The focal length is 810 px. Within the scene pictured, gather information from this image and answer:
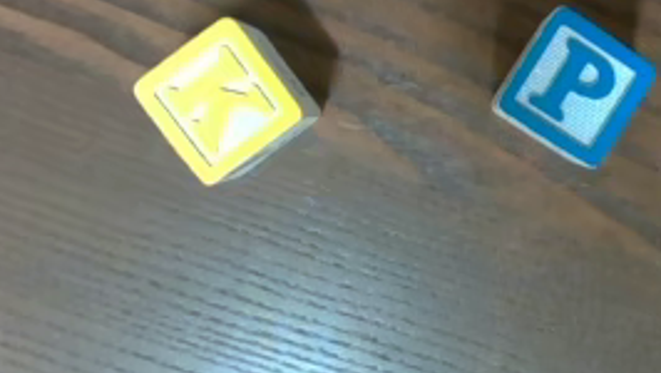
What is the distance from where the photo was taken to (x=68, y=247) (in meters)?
0.24

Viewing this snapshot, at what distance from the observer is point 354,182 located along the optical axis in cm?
23.1

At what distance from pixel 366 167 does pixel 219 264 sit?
0.163 feet

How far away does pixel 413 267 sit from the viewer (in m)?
0.23

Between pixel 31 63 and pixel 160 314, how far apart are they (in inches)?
3.02

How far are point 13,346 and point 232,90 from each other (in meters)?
0.10

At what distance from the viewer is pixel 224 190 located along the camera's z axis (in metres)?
0.24

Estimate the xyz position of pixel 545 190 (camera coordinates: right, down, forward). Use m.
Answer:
(0.061, 0.001, 0.224)

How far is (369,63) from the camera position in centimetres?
22.8

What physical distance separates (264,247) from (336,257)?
20 mm

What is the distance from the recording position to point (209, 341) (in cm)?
24.1

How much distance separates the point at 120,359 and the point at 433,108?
0.11 metres

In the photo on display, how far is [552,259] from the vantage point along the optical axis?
225mm

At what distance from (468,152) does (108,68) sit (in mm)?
101

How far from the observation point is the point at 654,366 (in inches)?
8.79

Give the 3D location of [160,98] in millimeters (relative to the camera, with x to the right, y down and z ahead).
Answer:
(-39, -21, 205)

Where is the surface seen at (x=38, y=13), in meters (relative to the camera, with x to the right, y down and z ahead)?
(-0.076, -0.046, 0.240)

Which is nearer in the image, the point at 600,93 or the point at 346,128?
the point at 600,93

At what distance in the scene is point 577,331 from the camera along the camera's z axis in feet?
0.74

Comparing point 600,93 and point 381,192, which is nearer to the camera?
point 600,93

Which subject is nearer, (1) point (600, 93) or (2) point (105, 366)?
(1) point (600, 93)
